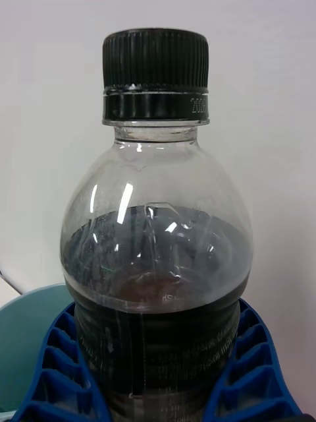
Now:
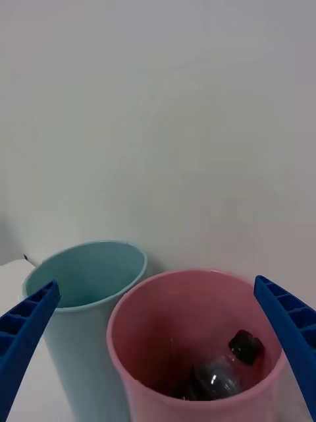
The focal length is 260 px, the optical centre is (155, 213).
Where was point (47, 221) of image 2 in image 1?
[16, 242]
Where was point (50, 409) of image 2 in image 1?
out of view
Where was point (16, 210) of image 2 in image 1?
out of view
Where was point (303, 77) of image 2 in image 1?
out of view
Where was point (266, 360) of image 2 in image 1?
out of view
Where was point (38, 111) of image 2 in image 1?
out of view
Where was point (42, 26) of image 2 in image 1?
out of view
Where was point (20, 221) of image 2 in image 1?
out of view
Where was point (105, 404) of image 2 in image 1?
out of view
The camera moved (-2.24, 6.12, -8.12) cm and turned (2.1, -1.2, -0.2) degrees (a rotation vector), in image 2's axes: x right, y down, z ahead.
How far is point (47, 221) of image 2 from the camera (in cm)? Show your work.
Same point in image 1: (16, 242)
Lens distortion: small
Without the rotation = (16, 242) rotated by (-2.1, 1.2, 0.2) degrees = (22, 251)
Parallax in y = 251 - 221 = 30 px
Pixels from centre = 251 - 213 = 38 px
Depth = (focal length · move down - pixels from centre · move ahead) / parallax = (260 · 6.12 - 38 · (-8.12)) / 30 = (1591.2 - (-308.56)) / 30 = 1899.76 / 30 = 63.3 cm
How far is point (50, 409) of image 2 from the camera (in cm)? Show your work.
Same point in image 1: out of view, so can't triangulate
Depth ≈ 39.7 cm
